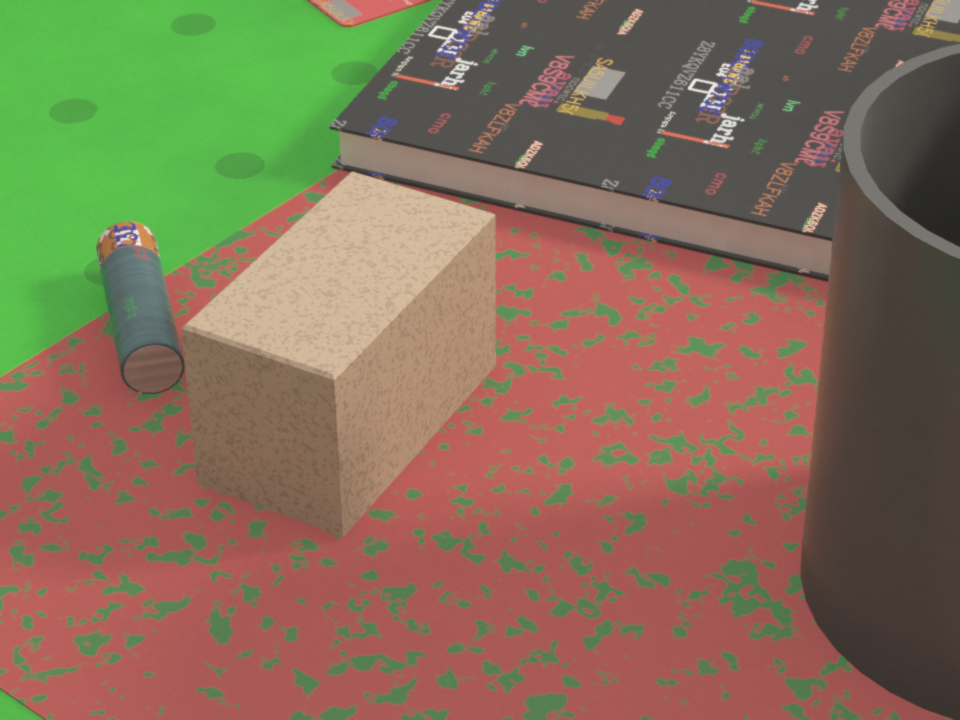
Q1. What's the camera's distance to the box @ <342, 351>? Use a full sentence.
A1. The box @ <342, 351> is at a depth of 472 millimeters.

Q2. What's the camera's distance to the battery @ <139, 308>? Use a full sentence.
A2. The battery @ <139, 308> is at a depth of 533 millimeters.

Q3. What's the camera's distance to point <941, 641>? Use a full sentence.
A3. Point <941, 641> is at a depth of 440 millimeters.

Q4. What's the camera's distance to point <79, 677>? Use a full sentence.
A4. Point <79, 677> is at a depth of 460 millimeters.

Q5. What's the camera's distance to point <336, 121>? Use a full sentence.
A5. Point <336, 121> is at a depth of 599 millimeters.

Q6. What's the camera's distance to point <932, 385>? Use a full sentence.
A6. Point <932, 385> is at a depth of 410 millimeters.

